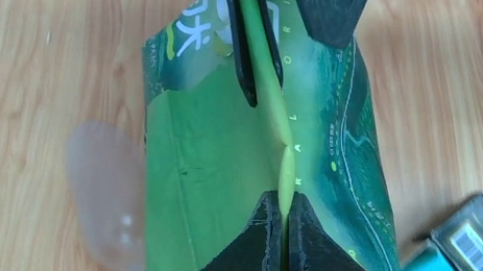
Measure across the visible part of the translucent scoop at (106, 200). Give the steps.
Actual size ≈ 10.6 cm
Opposite edges: (105, 123), (107, 267)
Size in the image = √((107 - 105)² + (267 - 123)²) = 144 px
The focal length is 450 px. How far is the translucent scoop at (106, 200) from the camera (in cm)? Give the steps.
Depth = focal length · actual size / size in the image = 450 · 10.6 / 144 = 33.1 cm
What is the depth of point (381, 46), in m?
0.371
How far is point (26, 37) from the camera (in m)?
0.355
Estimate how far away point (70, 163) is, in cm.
33.1
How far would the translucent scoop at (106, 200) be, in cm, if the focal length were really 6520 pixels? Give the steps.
Depth = focal length · actual size / size in the image = 6520 · 10.6 / 144 = 479.9 cm
